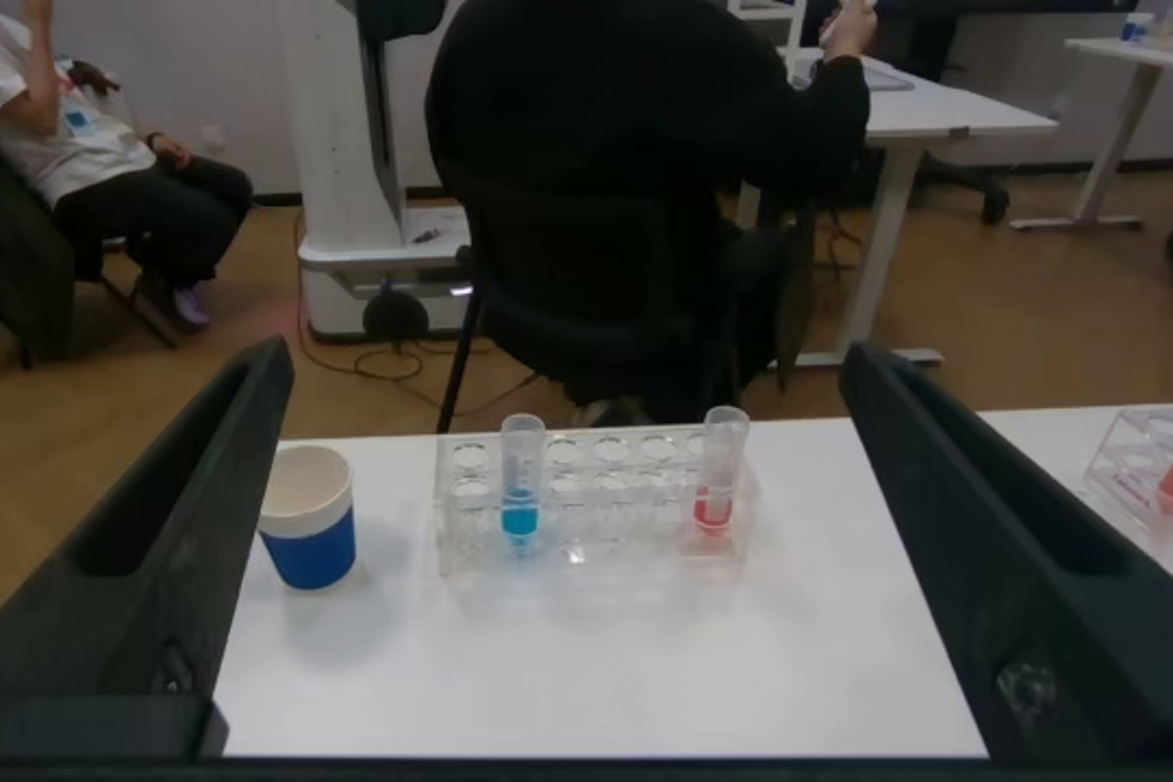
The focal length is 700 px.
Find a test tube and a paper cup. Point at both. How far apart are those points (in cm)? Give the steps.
Test tube: at (728, 422), depth ≈ 48.4 cm
Paper cup: at (309, 500), depth ≈ 49.2 cm
Offset across the image ≈ 29.7 cm
Depth offset = 49.2 - 48.4 = 0.8 cm
Straight-line distance = √(offset across the image² + depth offset²) = √(29.7² + 0.8²) = 29.7 cm
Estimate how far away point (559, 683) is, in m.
0.456
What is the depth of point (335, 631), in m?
0.492
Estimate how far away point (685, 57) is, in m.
0.927
